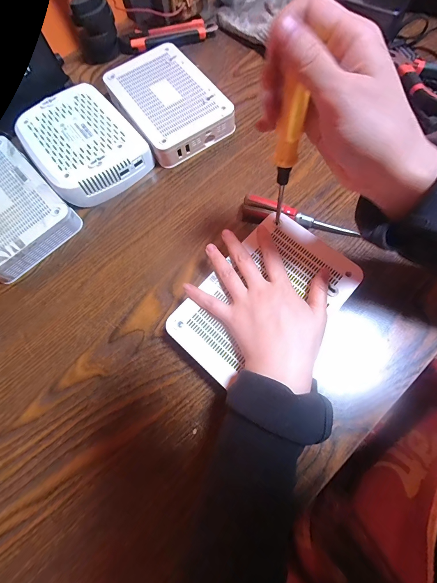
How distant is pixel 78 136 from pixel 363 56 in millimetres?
336

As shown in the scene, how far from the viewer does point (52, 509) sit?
0.816 feet

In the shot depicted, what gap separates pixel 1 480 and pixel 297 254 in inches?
14.03

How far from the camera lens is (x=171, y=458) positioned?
0.260m

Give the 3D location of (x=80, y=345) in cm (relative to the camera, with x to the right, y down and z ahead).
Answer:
(-15.0, 5.8, 30.0)

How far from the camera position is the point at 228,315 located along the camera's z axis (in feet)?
0.834

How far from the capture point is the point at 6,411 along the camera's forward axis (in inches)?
11.10

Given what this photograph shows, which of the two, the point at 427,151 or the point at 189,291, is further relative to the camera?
the point at 189,291

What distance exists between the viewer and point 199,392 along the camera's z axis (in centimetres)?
27.9

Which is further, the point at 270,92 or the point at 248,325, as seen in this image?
the point at 248,325

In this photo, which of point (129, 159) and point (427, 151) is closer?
point (427, 151)

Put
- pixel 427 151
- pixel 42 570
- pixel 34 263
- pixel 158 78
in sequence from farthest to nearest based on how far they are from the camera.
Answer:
pixel 158 78 > pixel 34 263 > pixel 42 570 > pixel 427 151

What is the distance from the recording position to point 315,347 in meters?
0.230

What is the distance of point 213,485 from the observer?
251 mm

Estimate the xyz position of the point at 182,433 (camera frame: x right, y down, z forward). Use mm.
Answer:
(-35, 137, 265)

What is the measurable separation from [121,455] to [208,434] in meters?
0.084

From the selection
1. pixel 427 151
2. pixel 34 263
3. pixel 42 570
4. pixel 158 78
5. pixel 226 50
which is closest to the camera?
pixel 427 151

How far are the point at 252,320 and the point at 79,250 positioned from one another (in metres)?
0.238

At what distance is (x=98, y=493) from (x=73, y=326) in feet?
0.537

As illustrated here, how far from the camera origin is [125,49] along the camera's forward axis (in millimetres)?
434

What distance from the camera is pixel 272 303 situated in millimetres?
242

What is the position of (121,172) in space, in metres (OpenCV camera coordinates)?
(-0.122, -0.149, 0.345)

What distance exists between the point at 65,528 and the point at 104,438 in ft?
0.240
